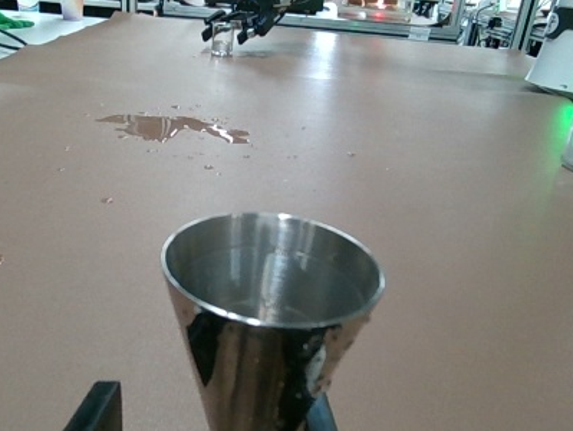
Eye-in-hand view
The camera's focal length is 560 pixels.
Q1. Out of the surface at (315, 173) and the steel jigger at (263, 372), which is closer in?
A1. steel jigger at (263, 372)

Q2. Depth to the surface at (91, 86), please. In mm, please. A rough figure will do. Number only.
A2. 760

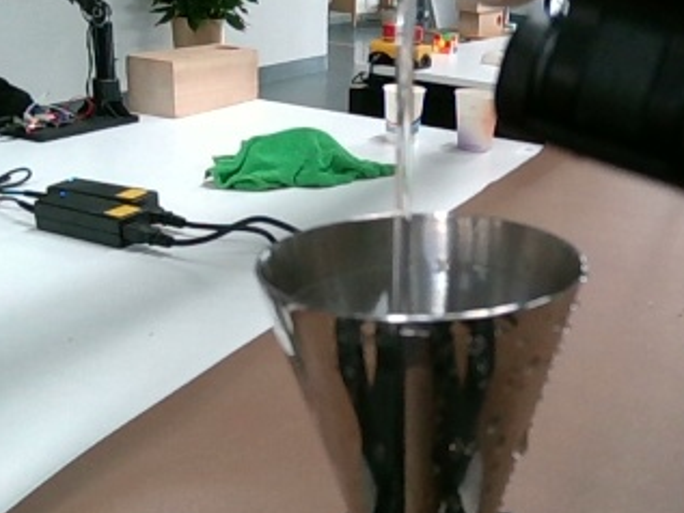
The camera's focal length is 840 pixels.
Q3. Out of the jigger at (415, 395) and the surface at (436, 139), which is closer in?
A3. jigger at (415, 395)

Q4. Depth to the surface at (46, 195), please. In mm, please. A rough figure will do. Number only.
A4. 908

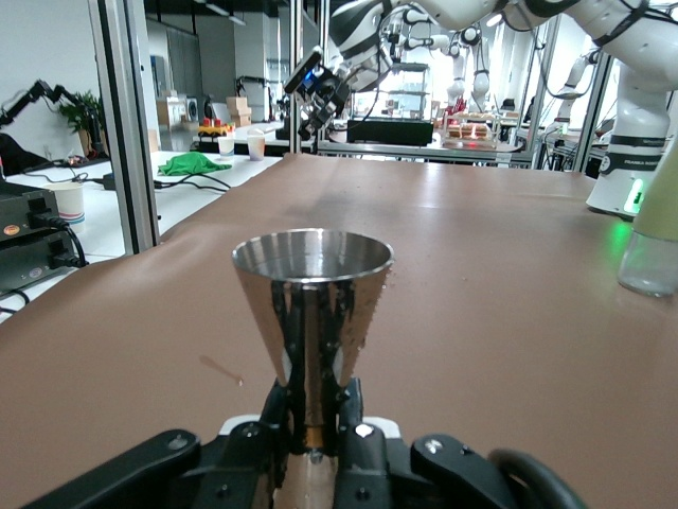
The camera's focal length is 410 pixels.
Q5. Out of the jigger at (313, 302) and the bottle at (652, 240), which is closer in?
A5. jigger

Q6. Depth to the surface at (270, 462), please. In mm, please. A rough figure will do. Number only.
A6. 112

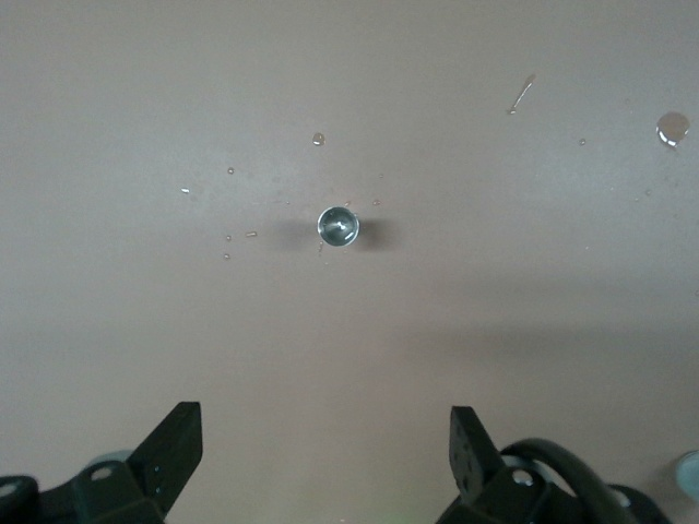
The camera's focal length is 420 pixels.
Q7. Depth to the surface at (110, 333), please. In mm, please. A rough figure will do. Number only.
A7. 645

